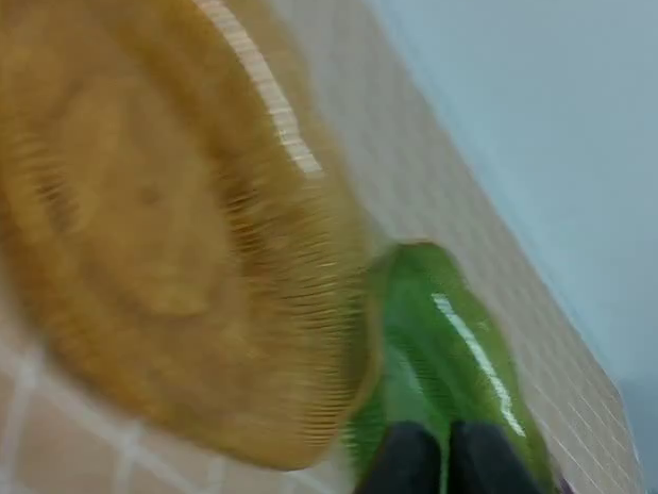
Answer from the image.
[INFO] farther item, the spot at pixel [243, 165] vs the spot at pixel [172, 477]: The spot at pixel [243, 165].
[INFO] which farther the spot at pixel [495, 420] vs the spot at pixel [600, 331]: The spot at pixel [600, 331].
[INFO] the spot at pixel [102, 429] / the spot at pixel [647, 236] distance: 0.782 metres.
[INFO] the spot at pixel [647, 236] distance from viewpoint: 0.977 metres.
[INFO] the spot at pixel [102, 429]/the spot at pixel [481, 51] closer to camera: The spot at pixel [102, 429].
